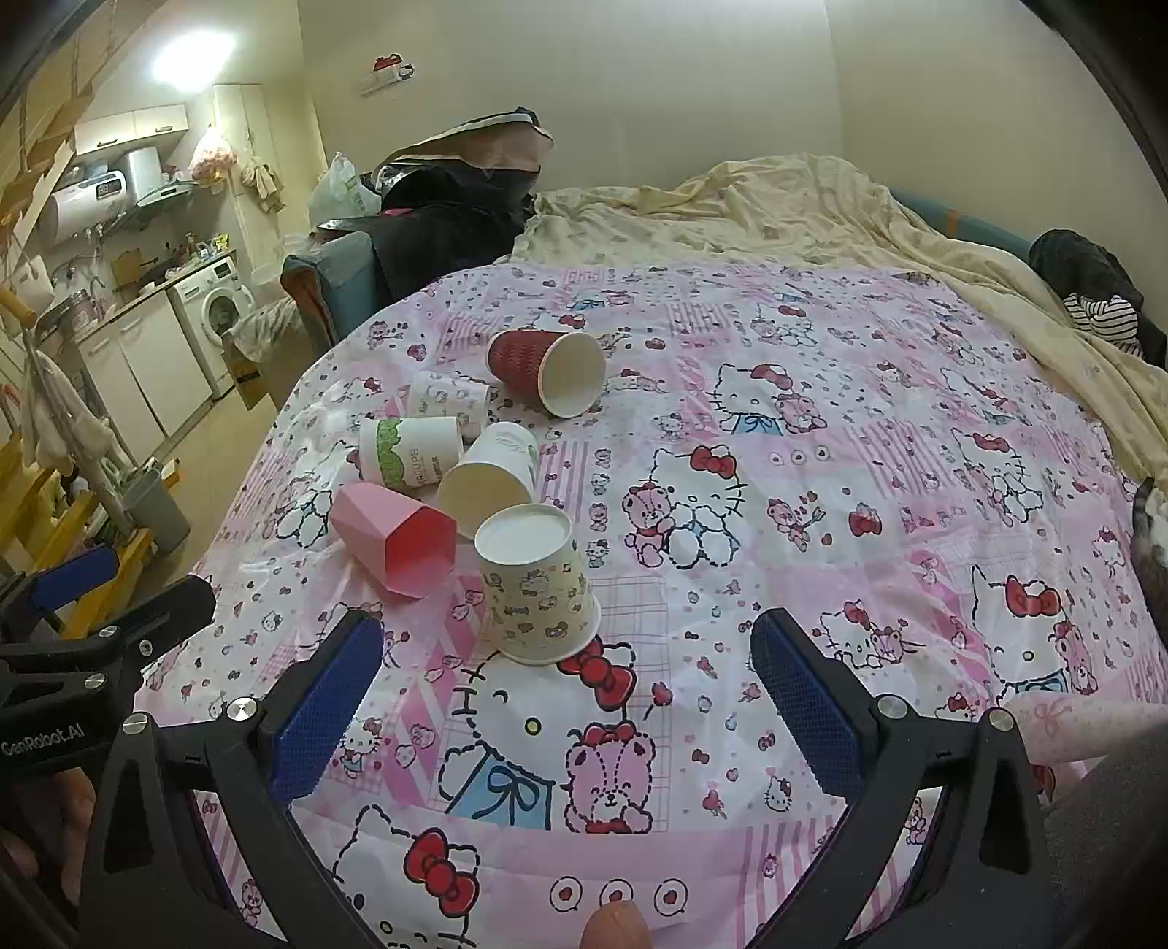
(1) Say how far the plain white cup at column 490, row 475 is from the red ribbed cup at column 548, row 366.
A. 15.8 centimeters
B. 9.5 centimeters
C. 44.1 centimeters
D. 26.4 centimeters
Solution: A. 15.8 centimeters
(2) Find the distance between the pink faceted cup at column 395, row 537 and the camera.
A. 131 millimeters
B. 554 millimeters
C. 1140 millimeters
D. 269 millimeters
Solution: D. 269 millimeters
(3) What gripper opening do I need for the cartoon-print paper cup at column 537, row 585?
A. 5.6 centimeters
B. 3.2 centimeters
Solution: A. 5.6 centimeters
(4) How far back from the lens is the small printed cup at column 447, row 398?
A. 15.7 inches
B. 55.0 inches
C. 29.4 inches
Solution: A. 15.7 inches
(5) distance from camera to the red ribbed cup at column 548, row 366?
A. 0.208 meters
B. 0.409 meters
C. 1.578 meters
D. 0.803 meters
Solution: B. 0.409 meters
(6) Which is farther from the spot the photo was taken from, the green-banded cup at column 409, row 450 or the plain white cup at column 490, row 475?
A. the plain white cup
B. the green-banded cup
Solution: B. the green-banded cup
